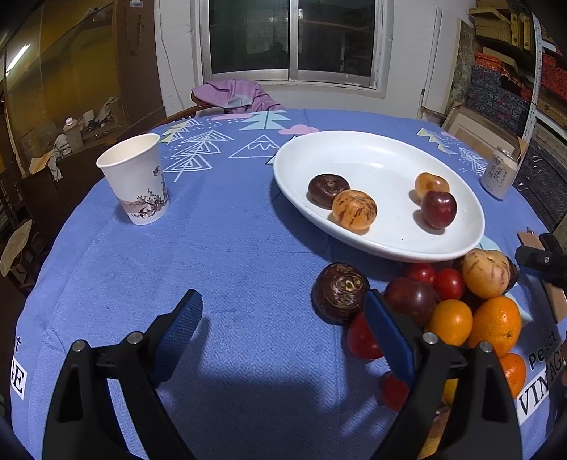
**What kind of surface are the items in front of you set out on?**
They are on a table covered with a blue cloth that has white printed designs.

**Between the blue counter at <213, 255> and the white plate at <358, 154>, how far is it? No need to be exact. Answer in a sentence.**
Taking depth into account, the white plate at <358, 154> and the blue counter at <213, 255> are 25 centimetres apart.

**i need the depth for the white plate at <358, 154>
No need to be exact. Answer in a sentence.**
Looking through the camera, the white plate at <358, 154> is about 30 centimetres away.

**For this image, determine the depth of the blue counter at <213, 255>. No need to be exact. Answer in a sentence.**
The range from the camera to the blue counter at <213, 255> is 18 centimetres.

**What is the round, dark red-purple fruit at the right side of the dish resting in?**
It is resting in the white oval dish, next to a mottled yellow-brown fruit.

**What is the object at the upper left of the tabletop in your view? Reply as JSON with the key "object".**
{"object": "white paper cup"}

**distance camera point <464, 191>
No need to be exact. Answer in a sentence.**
Point <464, 191> has a depth from the camera of 22 centimetres.

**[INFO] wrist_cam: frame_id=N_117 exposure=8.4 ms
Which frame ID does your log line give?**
N_117

